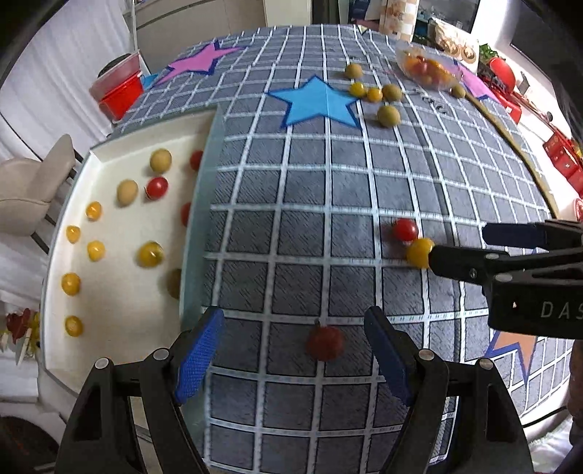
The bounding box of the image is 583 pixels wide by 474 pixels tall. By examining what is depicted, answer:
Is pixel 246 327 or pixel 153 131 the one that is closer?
pixel 246 327

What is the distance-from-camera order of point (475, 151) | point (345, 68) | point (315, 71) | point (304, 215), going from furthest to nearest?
point (315, 71), point (345, 68), point (475, 151), point (304, 215)

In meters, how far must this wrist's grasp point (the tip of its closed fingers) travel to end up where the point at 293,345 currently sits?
0.034

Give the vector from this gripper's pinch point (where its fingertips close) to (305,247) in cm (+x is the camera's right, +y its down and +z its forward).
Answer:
(0.9, -3.6, 3.7)

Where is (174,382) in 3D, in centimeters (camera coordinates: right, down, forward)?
(-4.1, 4.6, 5.9)

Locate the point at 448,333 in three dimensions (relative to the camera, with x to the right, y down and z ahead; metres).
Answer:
(0.121, 0.066, 0.137)

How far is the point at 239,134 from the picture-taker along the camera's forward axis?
8.37 inches

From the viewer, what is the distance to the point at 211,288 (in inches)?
6.26

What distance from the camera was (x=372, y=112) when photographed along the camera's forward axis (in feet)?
0.723

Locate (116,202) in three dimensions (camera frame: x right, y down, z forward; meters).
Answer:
(-0.198, -0.052, 0.190)

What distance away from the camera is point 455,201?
0.575 feet

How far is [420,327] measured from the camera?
0.462 feet

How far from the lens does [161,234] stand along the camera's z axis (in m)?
0.173

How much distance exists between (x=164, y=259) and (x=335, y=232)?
0.141 m

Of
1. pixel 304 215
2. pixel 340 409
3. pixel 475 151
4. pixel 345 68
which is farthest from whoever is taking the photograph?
pixel 345 68

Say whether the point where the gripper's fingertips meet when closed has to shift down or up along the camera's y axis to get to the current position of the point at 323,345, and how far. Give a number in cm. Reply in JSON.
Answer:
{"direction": "down", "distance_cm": 2.6}

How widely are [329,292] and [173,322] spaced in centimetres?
12.0

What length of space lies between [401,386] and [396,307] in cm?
9.3

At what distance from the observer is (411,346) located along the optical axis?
7.5cm

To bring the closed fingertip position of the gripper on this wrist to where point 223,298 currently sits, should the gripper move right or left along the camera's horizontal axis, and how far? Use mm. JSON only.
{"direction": "left", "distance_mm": 51}

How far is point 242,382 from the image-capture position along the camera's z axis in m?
0.135

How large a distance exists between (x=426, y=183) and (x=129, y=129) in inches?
16.15

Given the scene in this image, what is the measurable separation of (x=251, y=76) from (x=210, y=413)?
407 millimetres

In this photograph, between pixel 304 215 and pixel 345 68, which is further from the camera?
pixel 345 68

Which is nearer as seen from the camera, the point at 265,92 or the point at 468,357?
the point at 468,357

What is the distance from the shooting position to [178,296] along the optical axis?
0.143 m

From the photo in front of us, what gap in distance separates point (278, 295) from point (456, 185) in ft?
0.673
